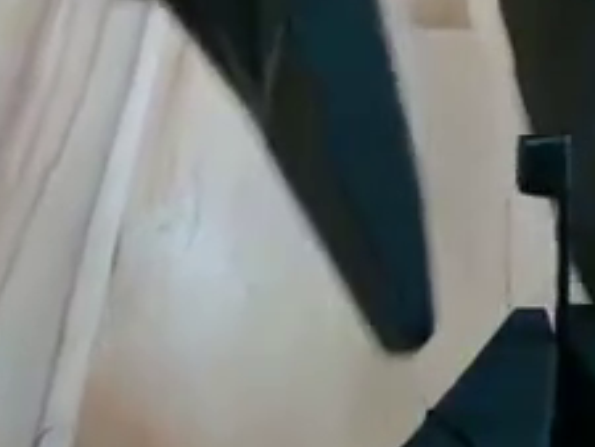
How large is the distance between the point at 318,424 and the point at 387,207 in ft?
0.291

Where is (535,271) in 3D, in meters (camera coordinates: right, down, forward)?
(0.055, 0.011, 0.192)

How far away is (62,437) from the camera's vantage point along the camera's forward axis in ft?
0.562

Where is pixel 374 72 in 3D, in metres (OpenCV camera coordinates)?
(0.008, -0.016, 0.090)

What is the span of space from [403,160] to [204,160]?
0.134 metres

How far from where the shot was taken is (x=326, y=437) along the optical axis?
0.167 metres

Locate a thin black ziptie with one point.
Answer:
(546, 165)

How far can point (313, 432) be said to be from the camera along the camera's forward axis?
0.552 feet

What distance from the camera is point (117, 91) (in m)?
0.237

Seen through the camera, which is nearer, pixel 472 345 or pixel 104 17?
pixel 472 345

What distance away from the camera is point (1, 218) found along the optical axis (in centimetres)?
20.8

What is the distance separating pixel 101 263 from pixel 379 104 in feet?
0.398

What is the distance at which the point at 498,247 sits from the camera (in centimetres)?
19.6

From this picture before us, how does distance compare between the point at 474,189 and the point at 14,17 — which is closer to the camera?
the point at 474,189

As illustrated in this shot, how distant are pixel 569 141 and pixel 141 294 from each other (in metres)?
0.114

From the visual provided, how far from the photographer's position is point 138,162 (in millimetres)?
219

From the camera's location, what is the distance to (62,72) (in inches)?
9.51

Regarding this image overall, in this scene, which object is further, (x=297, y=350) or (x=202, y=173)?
(x=202, y=173)
